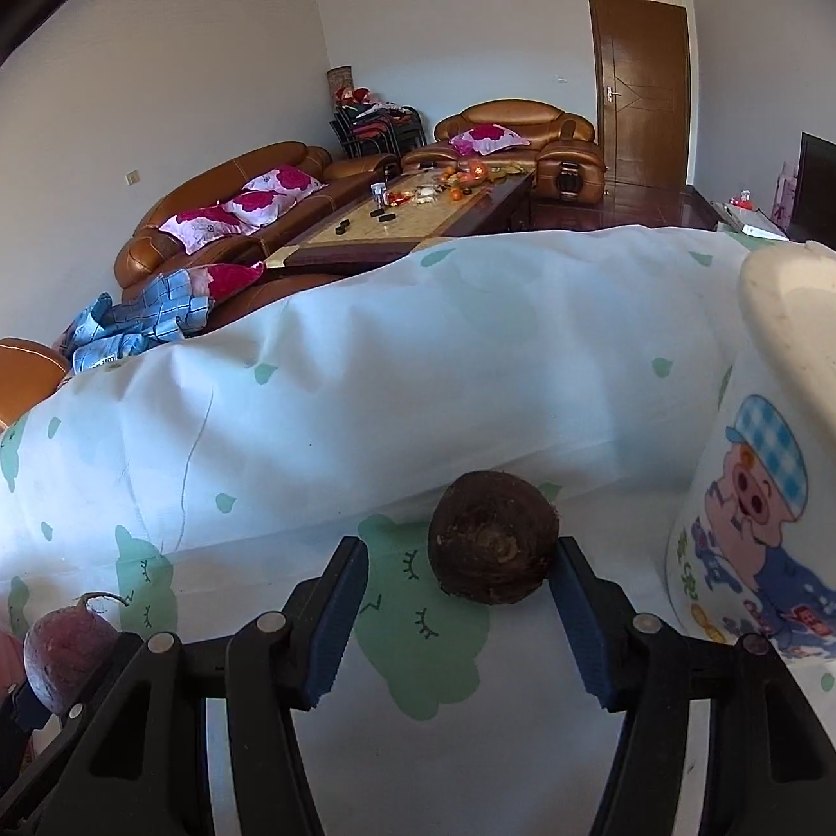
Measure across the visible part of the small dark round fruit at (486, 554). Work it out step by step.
Real span ≈ 3.8 cm
Edge pixels: (474, 600), (510, 474)
Span in pixels = √((510 - 474)² + (600 - 474)²) = 131 px
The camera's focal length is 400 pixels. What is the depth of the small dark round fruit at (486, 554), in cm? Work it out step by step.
Depth = focal length · real span / span in pixels = 400 · 3.8 / 131 = 11.6 cm
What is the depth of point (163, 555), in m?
0.130
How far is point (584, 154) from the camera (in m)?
2.175
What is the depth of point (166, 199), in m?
1.601
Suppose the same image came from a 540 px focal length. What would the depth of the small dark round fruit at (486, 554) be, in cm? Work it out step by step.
Depth = focal length · real span / span in pixels = 540 · 3.8 / 131 = 15.7 cm
